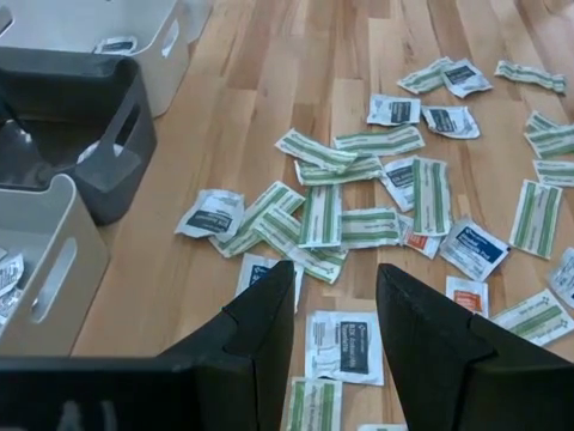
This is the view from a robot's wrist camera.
From the camera's view, which side of the green-and-white strip packet seen at (532, 237) faces away from the white packet seen at (343, 345), left or right, so a sideways reach there won't hit the white packet seen at (343, 345)?
Right.
Which direction would be a mistaken instruction for sliding from the white packet seen at (343, 345) over to the green-and-white strip packet seen at (532, 237) in this image, right or left?
Left.
If the image is covered over from the bottom upward, is the white packet seen at (343, 345) hidden before the green-and-white strip packet seen at (532, 237)?
Yes.
